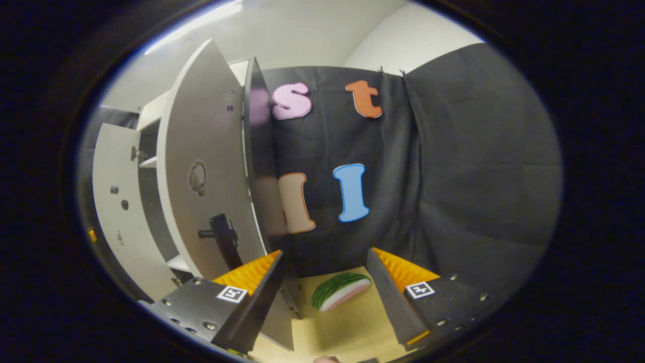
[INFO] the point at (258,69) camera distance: 411 millimeters
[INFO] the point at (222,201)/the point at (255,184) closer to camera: The point at (222,201)
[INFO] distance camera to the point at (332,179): 755 millimeters
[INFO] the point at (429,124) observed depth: 703 millimeters
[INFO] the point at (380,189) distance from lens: 800 millimeters
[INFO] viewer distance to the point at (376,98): 768 millimeters
